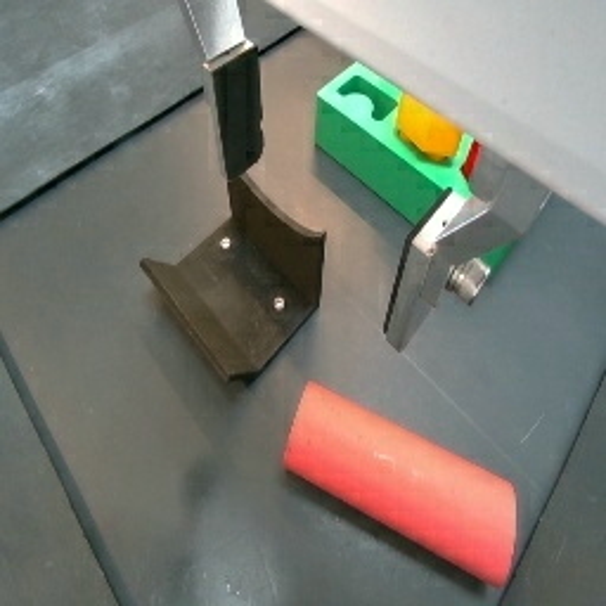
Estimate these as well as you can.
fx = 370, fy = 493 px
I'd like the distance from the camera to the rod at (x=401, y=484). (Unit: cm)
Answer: 24.2
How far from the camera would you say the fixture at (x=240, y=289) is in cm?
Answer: 34.4
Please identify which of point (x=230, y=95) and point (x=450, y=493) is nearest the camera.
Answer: point (x=230, y=95)
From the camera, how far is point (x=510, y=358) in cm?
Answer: 32.4
